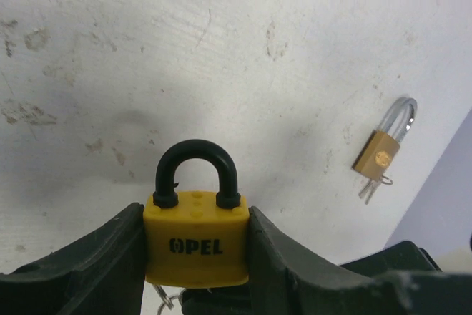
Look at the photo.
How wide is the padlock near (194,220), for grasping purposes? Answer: 1.6 inches
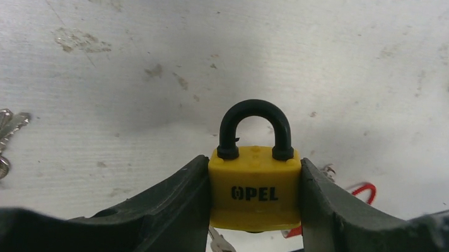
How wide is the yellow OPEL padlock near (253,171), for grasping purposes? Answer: 1.6 inches
